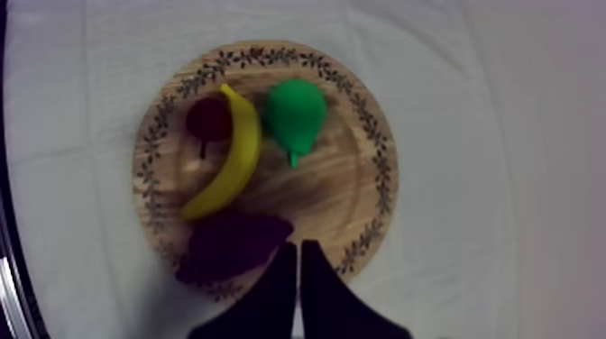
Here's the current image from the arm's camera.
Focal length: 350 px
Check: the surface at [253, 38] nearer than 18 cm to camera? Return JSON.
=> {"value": false}
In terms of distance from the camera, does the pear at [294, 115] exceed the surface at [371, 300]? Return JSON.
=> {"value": false}
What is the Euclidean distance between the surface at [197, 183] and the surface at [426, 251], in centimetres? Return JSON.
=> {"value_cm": 30.3}
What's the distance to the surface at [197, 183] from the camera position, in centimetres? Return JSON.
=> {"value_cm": 36.5}
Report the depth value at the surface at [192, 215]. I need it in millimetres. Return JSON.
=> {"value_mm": 342}
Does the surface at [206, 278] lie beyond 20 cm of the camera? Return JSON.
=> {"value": true}
